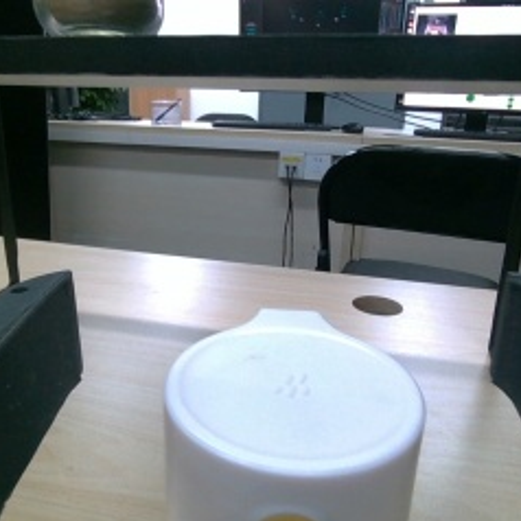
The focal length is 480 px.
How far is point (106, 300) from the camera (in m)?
0.470
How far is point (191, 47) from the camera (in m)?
0.188
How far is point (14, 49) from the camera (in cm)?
20.6
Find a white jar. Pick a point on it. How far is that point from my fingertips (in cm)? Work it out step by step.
Where the fingertips would meet: at (279, 288), depth: about 11.2 cm
White jar: at (294, 432), depth: about 9.4 cm
Forward = object depth - fingertip depth = 9.4 - 11.2 = -1.8 cm
Right of the fingertips: about 0.2 cm
Down from the fingertips: about 2.7 cm
Total distance = sqrt(forward^2 + right^2 + down^2) = sqrt((-1.8)^2 + 0.2^2 + 2.7^2) = 3.3 cm
